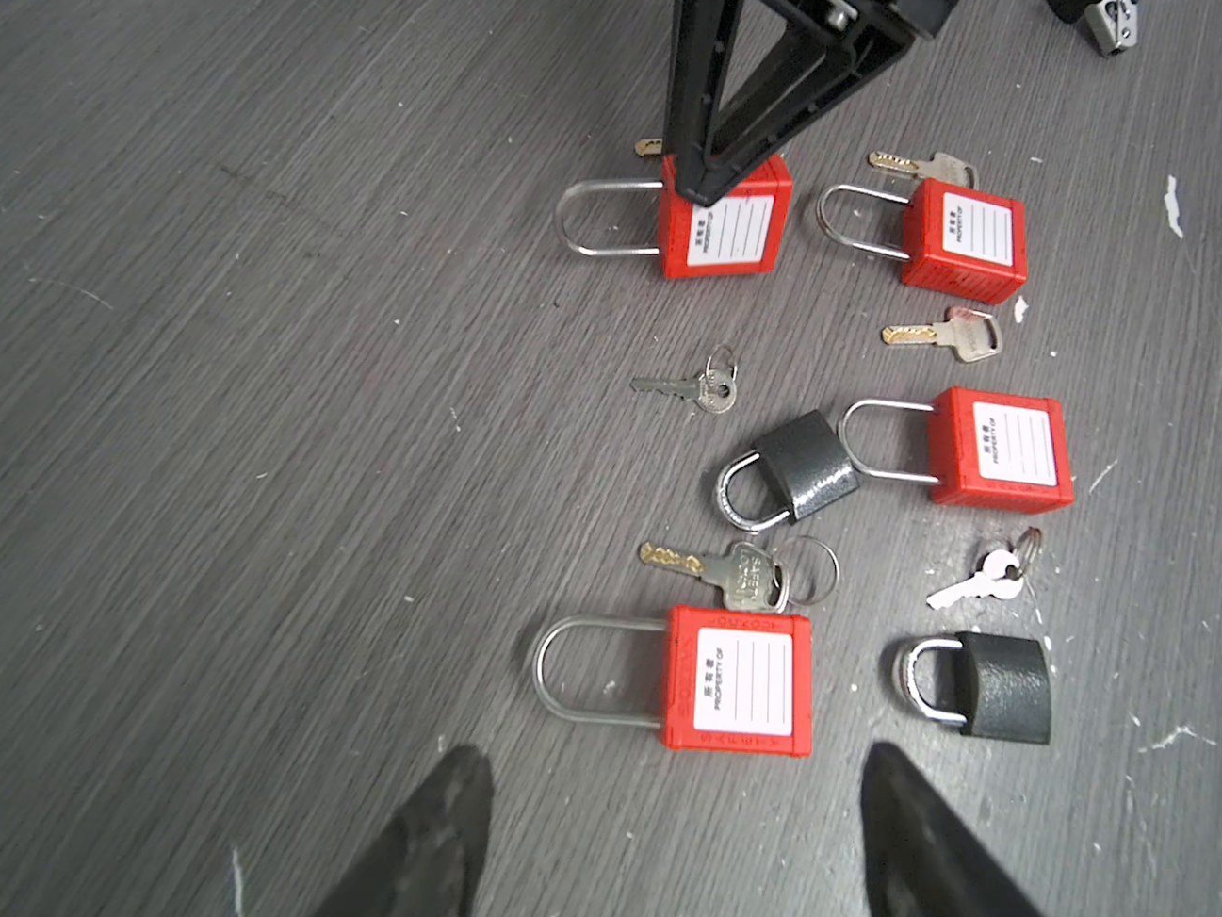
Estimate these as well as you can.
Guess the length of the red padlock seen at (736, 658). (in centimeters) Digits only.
8.9
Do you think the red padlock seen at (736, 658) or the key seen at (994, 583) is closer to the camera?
red padlock
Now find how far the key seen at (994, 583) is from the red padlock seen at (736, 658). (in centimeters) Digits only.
10.9
